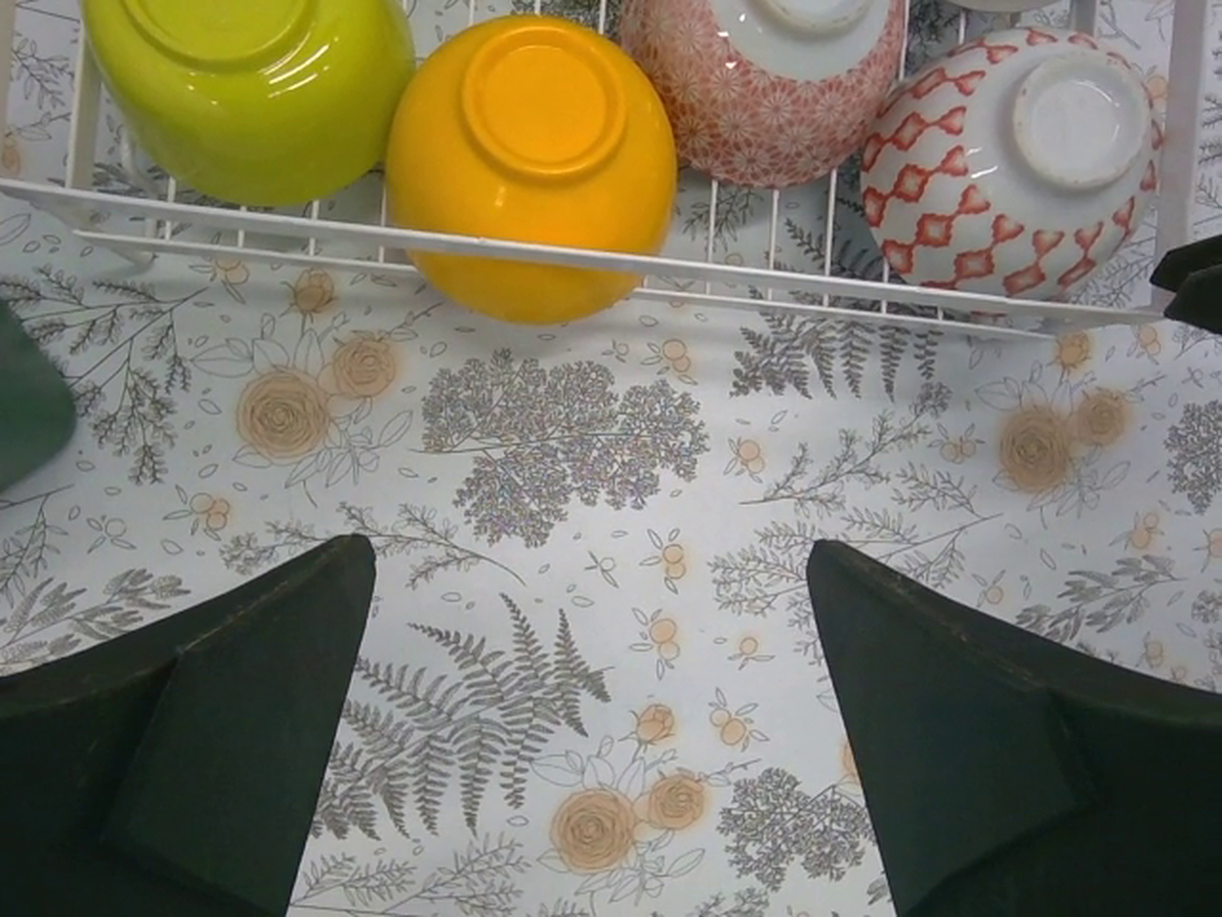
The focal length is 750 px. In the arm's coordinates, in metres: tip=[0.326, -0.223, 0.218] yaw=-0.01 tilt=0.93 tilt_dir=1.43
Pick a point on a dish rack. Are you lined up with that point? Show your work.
Dish rack: at (573, 255)
Spot straight below the gripper: (518, 520)
Error right in the picture ~ 0.008 m
Error up in the picture ~ 0.088 m
Picture right, in the arm's axes = (cos(yaw), sin(yaw)) = (cos(-0.01), sin(-0.01)) = (1.000, -0.010)
Picture up, in the arm's axes = (-sin(yaw), cos(yaw)) = (0.010, 1.000)
Move = error right * picture right + error up * picture up = 0.008 * (1.000, -0.010) + 0.088 * (0.010, 1.000) = (0.009, 0.088) m
Target = tip + move = (0.326, -0.223) + (0.009, 0.088) = (0.335, -0.135) m
Distance to move = sqrt(0.009**2 + 0.088**2) = 0.088 m
Lined up (within 0.02 m)? 0.088 >= 0.02, so no
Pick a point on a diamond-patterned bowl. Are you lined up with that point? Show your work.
Diamond-patterned bowl: at (1012, 144)
Spot straight below the gripper: (518, 520)
Error right in the picture ~ 0.166 m
Error up in the picture ~ 0.138 m
Picture right, in the arm's axes = (cos(yaw), sin(yaw)) = (cos(-0.01), sin(-0.01)) = (1.000, -0.010)
Picture up, in the arm's axes = (-sin(yaw), cos(yaw)) = (0.010, 1.000)
Move = error right * picture right + error up * picture up = 0.166 * (1.000, -0.010) + 0.138 * (0.010, 1.000) = (0.167, 0.136) m
Target = tip + move = (0.326, -0.223) + (0.167, 0.136) = (0.493, -0.087) m
Distance to move = sqrt(0.167**2 + 0.136**2) = 0.215 m
Lined up (within 0.02 m)? 0.215 >= 0.02, so no
